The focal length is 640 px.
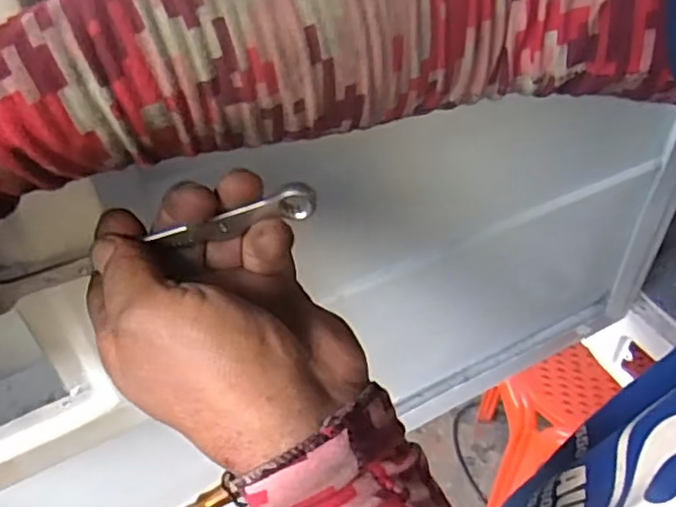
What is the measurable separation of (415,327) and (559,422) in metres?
0.52

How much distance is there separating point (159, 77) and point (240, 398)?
103mm

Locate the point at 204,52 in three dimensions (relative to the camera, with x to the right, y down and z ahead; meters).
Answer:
(-0.040, -0.061, 0.200)

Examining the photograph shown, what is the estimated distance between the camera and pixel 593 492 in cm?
29.5

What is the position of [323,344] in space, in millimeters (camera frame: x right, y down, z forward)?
(-5, 33, 233)

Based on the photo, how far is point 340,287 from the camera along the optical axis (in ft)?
1.92

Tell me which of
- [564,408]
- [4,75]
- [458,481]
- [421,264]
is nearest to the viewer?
[4,75]

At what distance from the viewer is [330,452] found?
0.671 ft

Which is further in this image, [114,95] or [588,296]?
[588,296]

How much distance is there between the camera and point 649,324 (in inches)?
35.99

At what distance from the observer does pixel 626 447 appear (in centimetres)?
28.0

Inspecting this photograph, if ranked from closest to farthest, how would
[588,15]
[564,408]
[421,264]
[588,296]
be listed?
[588,15], [421,264], [588,296], [564,408]

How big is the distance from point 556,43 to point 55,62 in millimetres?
163

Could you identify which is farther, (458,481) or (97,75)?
(458,481)

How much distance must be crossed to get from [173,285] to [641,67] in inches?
7.06

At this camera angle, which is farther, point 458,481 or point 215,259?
point 458,481

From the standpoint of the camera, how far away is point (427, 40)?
0.21 meters

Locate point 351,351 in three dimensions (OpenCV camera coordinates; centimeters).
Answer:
(0.5, 3.6, 23.9)

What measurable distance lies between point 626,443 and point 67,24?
272 mm

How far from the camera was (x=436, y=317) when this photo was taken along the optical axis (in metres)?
0.70

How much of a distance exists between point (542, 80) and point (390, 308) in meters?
0.41

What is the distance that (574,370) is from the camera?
1129mm

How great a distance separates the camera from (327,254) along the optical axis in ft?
1.88
